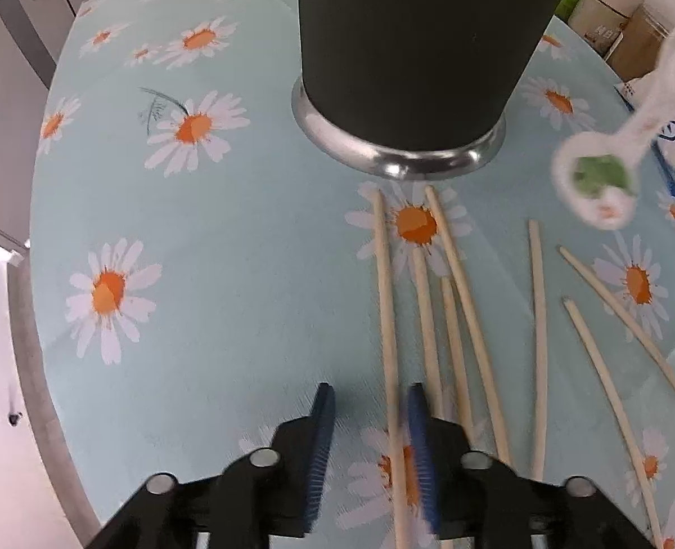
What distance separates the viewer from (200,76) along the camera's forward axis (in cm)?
18.9

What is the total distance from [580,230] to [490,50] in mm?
107

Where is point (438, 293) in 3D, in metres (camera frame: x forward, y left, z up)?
(0.139, -0.041, -0.008)

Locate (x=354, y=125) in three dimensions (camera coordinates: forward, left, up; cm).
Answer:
(14.6, -0.6, 6.7)

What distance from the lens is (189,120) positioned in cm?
17.5

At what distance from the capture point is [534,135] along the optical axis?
16.9 centimetres

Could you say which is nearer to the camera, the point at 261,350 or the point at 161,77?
the point at 261,350

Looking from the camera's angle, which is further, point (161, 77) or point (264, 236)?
point (161, 77)

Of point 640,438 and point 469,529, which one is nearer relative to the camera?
point 469,529

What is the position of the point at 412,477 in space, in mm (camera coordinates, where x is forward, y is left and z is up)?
(115, -27, -77)

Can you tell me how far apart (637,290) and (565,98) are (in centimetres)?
14.3

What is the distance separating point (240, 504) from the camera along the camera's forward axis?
5.9 cm

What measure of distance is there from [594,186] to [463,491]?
8.6 cm

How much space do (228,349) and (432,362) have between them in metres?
0.081

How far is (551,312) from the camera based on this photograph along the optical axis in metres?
0.135

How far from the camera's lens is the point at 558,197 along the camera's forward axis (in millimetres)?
155

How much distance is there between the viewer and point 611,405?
0.391 feet

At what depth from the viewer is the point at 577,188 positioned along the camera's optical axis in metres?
0.075

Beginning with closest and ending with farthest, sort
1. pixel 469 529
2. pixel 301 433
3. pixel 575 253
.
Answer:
pixel 469 529 < pixel 301 433 < pixel 575 253

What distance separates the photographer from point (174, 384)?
0.128 meters

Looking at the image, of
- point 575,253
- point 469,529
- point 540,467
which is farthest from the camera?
point 575,253

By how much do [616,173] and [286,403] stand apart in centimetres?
13.6
